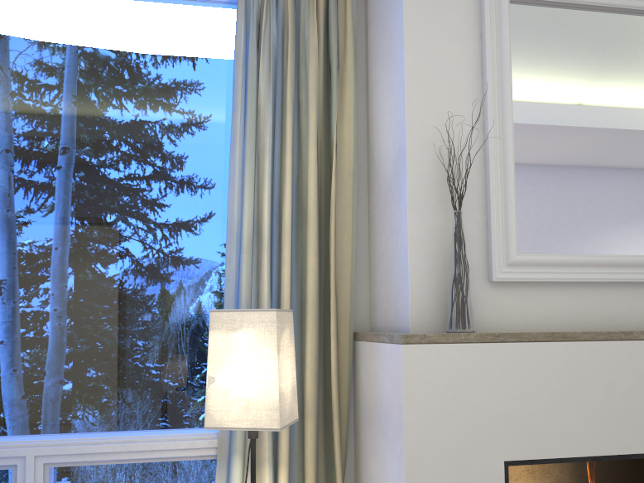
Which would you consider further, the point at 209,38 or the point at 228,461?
the point at 209,38

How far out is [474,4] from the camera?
225 cm

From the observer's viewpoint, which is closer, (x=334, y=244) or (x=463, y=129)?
(x=463, y=129)

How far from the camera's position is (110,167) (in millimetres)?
2404

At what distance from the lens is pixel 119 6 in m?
2.47

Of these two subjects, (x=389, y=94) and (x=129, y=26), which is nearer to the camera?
(x=389, y=94)

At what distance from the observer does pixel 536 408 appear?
80.7 inches

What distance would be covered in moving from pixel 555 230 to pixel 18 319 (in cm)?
168

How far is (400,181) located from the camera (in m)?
2.20

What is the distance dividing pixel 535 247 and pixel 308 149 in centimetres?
77

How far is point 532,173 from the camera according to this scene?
223 cm

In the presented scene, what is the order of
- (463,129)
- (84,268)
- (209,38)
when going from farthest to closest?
(209,38), (84,268), (463,129)

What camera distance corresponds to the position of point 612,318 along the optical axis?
225cm

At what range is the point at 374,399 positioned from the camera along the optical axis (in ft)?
7.23

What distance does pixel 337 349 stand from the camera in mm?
2339

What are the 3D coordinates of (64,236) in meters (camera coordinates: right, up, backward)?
(-0.83, 0.02, -2.34)

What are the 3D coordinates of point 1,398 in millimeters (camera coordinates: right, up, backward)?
(-996, -488, -2249)

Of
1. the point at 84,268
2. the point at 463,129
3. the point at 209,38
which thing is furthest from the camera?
the point at 209,38

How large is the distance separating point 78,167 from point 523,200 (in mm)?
1411

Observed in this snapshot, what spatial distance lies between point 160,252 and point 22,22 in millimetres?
863

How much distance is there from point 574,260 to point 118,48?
1610 mm

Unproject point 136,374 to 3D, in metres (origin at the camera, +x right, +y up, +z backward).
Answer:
(-0.60, -0.43, -2.35)

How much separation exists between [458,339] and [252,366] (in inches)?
22.4
